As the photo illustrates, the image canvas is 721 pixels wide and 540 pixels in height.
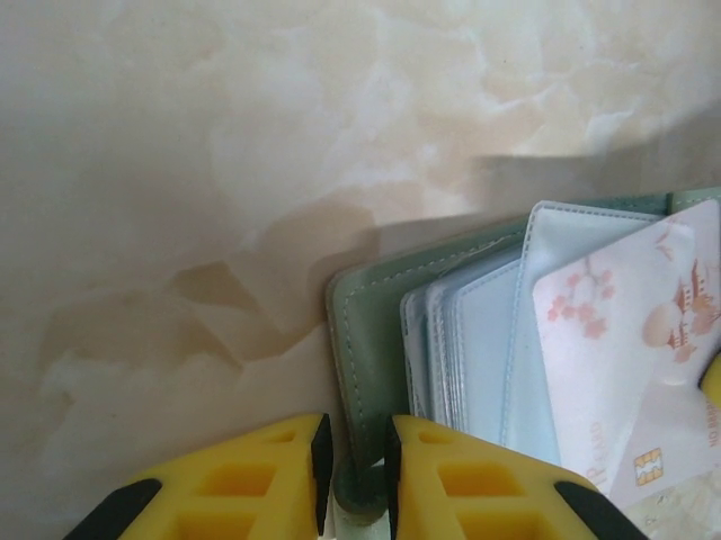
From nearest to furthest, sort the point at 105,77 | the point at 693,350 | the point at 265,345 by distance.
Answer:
the point at 105,77, the point at 265,345, the point at 693,350

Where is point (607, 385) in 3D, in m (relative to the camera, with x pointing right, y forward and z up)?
(0.065, 0.112, -0.029)

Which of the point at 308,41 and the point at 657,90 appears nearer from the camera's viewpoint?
the point at 308,41

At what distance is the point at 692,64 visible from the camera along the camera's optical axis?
0.138 metres

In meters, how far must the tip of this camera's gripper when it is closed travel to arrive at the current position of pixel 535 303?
0.048

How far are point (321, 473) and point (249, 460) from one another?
0.020 meters

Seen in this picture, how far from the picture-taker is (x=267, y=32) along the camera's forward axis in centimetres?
7.2

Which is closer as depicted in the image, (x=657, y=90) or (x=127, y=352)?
(x=127, y=352)

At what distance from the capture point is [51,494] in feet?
0.228

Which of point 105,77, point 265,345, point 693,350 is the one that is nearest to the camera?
point 105,77

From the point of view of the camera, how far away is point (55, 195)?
62 millimetres

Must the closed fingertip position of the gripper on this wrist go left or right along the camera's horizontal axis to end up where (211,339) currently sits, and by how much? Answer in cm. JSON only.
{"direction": "left", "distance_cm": 2.6}

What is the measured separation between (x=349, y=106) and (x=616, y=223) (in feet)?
0.221

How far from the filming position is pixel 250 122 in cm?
7.4

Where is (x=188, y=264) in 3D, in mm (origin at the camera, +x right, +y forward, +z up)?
(-27, 73, 1)

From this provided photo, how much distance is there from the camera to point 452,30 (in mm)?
90

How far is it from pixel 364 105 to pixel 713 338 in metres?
0.114

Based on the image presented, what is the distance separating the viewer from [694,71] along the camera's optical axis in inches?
5.47

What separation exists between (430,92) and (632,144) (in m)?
0.078

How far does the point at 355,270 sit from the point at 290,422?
0.032m

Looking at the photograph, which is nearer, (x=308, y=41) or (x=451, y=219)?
(x=308, y=41)

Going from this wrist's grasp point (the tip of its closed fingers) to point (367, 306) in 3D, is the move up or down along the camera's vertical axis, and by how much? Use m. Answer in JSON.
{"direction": "up", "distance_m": 0.028}

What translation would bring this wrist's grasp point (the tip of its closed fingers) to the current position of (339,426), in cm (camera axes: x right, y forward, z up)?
(-0.4, 0.1, 0.1)

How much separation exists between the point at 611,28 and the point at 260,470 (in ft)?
0.440

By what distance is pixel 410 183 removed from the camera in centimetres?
9.3

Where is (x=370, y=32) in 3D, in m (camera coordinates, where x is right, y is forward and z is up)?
(0.003, 0.081, 0.045)

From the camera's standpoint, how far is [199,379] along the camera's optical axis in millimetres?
78
